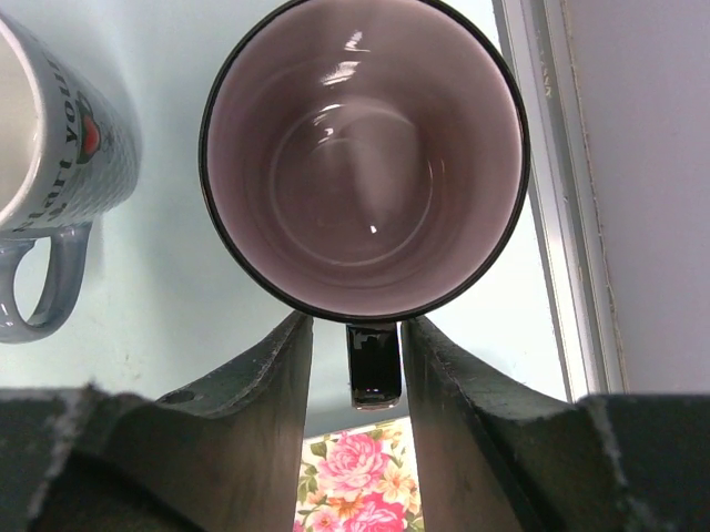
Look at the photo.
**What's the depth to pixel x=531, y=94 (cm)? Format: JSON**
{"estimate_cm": 20.7}

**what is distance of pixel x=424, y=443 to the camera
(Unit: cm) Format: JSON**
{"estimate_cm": 10.2}

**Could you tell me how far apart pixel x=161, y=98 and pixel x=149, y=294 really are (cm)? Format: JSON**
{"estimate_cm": 8.8}

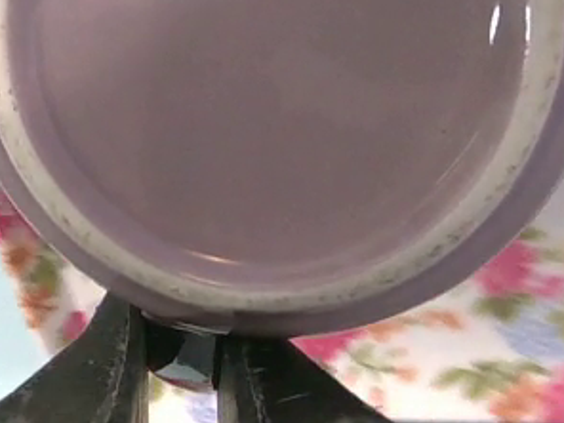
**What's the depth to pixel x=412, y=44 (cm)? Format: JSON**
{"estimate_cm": 10.4}

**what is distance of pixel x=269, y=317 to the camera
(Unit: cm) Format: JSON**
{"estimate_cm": 10.7}

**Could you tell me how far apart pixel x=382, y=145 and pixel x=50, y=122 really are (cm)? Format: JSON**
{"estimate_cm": 4.7}

